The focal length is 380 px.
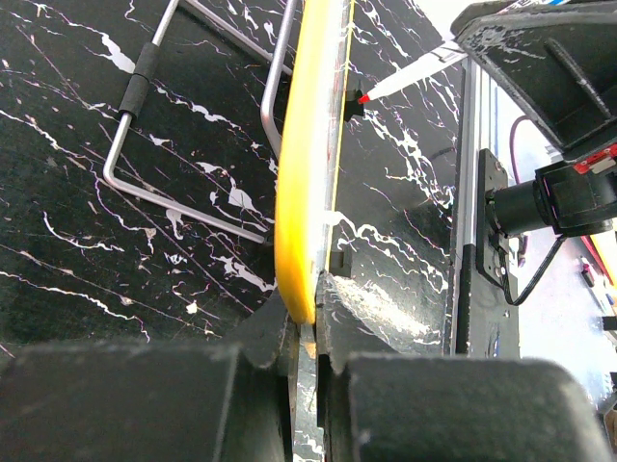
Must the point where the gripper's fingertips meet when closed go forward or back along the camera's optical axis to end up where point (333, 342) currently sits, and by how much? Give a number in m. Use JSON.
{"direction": "back", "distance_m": 0.061}

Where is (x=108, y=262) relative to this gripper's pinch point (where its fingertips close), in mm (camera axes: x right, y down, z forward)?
(-103, -5, 45)

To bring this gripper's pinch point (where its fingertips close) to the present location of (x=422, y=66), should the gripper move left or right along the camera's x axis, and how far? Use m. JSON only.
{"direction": "right", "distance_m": 0.057}

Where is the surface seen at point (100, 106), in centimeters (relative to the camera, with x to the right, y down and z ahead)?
(-11.8, -7.2, 20.9)

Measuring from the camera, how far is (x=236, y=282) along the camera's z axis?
0.786ft

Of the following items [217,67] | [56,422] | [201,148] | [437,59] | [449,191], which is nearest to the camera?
[56,422]

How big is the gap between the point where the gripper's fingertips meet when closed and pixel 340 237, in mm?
165

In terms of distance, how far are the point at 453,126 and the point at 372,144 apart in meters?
0.197

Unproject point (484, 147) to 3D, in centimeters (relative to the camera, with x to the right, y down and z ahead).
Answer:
(25.8, -12.8, 55.2)

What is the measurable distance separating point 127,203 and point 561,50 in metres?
0.223

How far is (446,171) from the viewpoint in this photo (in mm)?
461

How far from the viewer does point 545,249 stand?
61.9cm

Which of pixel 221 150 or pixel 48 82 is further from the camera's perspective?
pixel 221 150

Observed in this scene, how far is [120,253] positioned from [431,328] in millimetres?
288

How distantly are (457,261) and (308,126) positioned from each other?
0.400m

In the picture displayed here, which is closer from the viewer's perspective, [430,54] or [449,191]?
[430,54]

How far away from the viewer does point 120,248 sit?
0.655ft

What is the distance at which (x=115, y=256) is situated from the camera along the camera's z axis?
0.197 m

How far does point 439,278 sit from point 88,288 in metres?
0.323

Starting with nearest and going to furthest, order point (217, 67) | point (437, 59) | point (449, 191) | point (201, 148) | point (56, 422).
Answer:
1. point (56, 422)
2. point (437, 59)
3. point (201, 148)
4. point (217, 67)
5. point (449, 191)

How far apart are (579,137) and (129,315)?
0.242m

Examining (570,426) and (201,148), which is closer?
(570,426)

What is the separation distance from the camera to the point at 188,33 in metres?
0.259

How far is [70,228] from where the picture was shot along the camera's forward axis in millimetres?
186

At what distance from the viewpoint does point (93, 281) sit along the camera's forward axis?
18.8 centimetres

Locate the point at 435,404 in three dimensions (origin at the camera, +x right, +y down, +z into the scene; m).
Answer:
(0.011, 0.014, 0.031)

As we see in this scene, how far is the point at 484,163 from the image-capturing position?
51.3 centimetres
